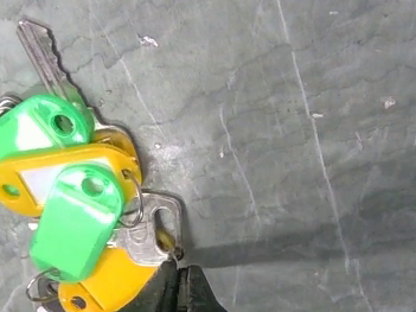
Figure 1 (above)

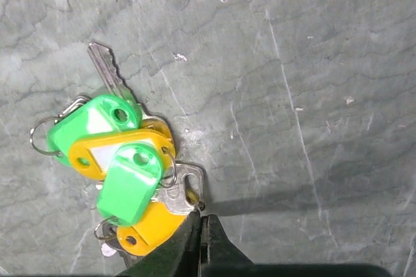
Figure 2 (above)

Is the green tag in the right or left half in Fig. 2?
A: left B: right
A

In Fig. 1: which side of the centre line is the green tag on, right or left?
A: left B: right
A

